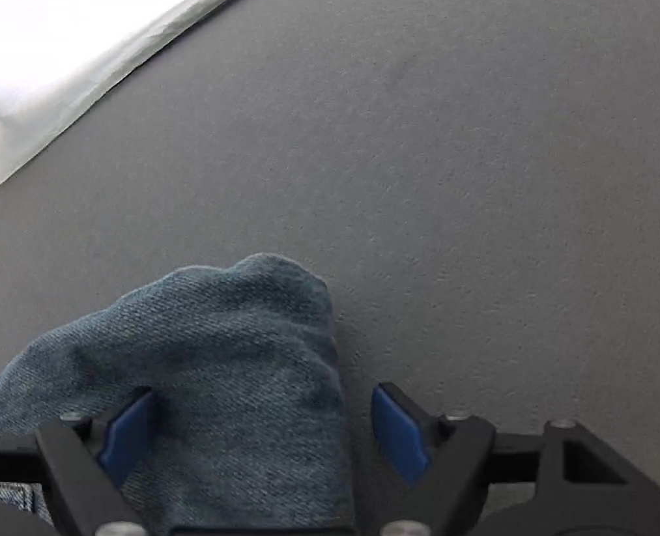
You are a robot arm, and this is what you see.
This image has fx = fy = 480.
[request] In this image, which is closer: the spot at pixel (x=0, y=272) or the spot at pixel (x=419, y=509)? Answer in a sentence.
[reply] The nearer one is the spot at pixel (x=419, y=509).
[request] What's the z-distance of the spot at pixel (x=393, y=140) from the camera? No need to be exact. Answer in a sentence.
[reply] It's about 0.21 m away.
[request] How far off is the spot at pixel (x=373, y=56) from whoever took this picture? No need to be exact. Tell me briefly.
[reply] Approximately 0.23 m.
